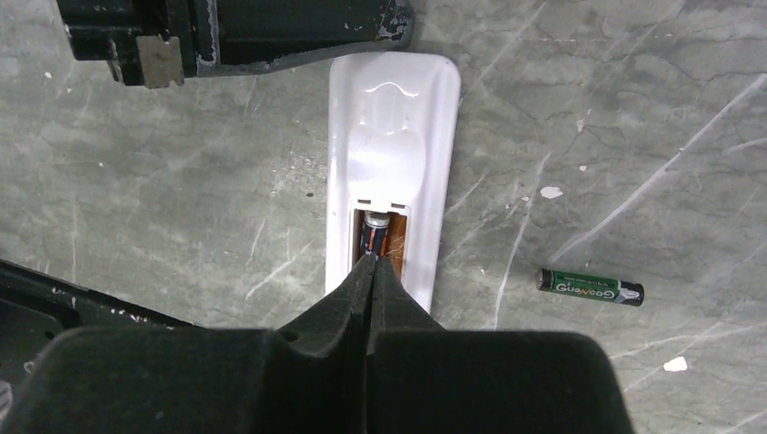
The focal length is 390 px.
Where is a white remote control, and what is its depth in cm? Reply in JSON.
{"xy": [393, 136], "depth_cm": 15.8}
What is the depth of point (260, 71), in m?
0.106
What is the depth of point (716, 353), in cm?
17.7
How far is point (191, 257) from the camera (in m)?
0.206
